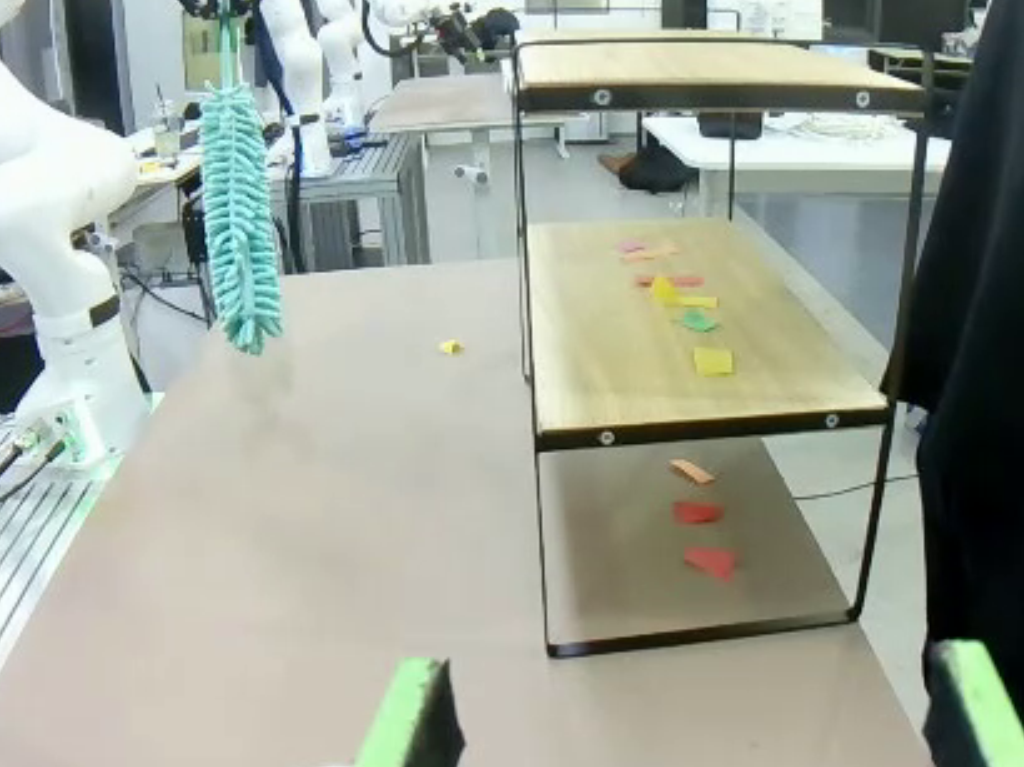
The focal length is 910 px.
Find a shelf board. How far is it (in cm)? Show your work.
Position in the image: (613, 353)
Edge pixels: (532, 338), (814, 317)
Span in pixels = √((814 - 532)² + (338 - 317)²) = 283 px
Real span ≈ 19.1 cm
Distance from the camera = focal length · real span / span in pixels = 910 · 19.1 / 283 = 61.4 cm
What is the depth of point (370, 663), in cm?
54.7
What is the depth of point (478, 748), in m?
0.48
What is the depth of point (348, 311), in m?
1.15
